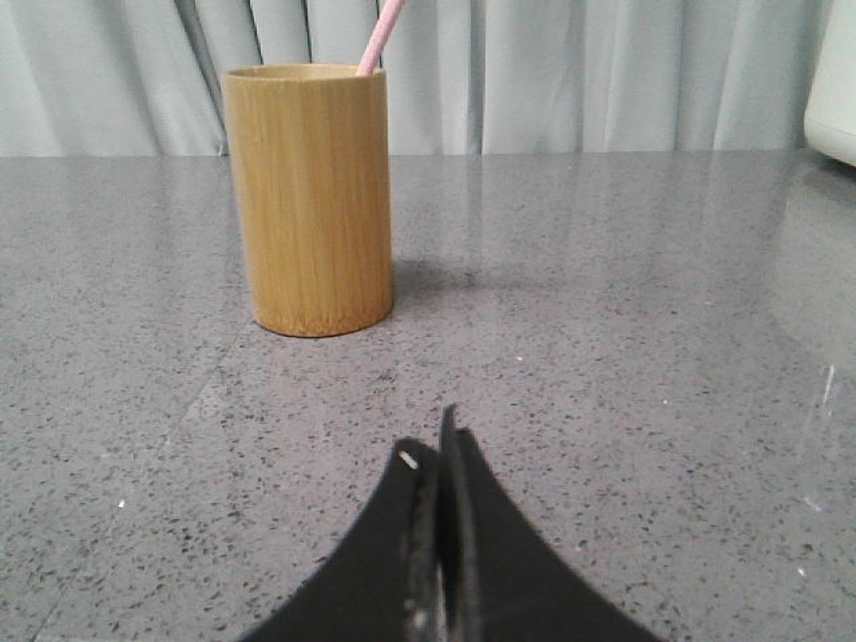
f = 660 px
Need depth of the pale pink chopstick at (372, 50) from the camera.
Around 0.308 m.
Tell me how far into the scene the yellow-brown bamboo holder at (304, 123) sits, measured from the camera.
0.300 m, roughly.
Based on the hand-eye camera, up or down to aim at the pale pink chopstick at (372, 50)?
Up, as the camera sees it.
